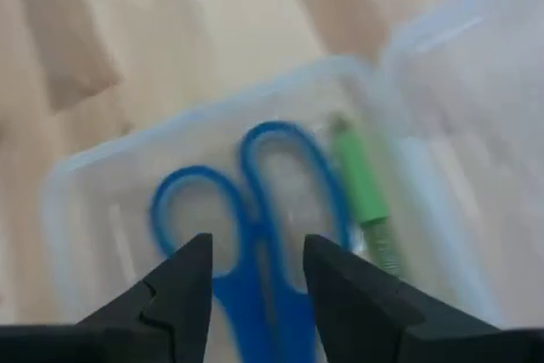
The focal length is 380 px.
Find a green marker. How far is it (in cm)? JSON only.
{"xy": [357, 179], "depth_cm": 14.2}
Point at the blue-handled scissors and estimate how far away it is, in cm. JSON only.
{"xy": [288, 355], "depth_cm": 13.7}
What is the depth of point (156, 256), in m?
0.163
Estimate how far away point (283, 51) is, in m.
0.167
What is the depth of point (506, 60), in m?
0.147
